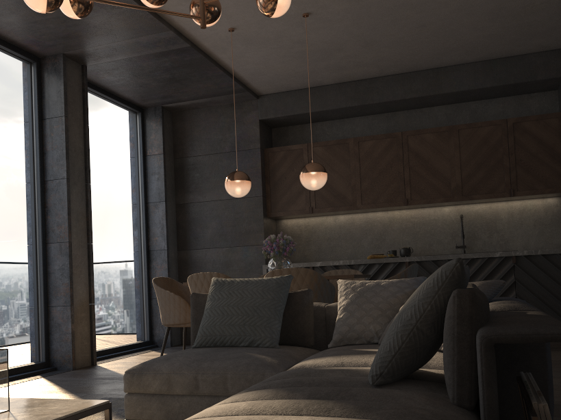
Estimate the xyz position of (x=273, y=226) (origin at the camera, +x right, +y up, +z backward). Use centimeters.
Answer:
(-9, -22, -778)

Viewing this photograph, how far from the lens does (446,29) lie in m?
5.94

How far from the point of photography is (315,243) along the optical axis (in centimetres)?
769

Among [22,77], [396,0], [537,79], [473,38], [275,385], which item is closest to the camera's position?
[275,385]

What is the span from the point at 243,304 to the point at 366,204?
13.2 ft

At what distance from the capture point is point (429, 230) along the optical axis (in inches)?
287

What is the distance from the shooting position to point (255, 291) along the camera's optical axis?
3458 millimetres

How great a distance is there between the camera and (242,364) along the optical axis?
284 cm

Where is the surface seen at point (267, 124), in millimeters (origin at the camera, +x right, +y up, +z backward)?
(-169, 1083, -7842)

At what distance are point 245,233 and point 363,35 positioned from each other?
9.04 feet

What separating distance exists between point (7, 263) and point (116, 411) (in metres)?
2.42

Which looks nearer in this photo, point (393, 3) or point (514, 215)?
point (393, 3)

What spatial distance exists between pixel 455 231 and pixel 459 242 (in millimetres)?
138

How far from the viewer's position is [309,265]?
23.2 feet

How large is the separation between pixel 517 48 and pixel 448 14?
1.33 meters

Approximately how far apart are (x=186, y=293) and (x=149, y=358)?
1032 millimetres

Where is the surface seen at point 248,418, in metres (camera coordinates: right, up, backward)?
(-0.08, -0.54, -1.52)

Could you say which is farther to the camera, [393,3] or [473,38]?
[473,38]

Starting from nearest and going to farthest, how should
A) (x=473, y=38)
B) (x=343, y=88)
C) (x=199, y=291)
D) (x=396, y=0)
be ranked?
(x=199, y=291) → (x=396, y=0) → (x=473, y=38) → (x=343, y=88)

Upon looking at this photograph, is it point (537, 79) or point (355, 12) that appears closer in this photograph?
point (355, 12)

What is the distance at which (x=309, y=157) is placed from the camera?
7465mm

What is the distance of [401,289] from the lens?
3.34 m

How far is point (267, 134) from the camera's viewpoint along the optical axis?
785 centimetres
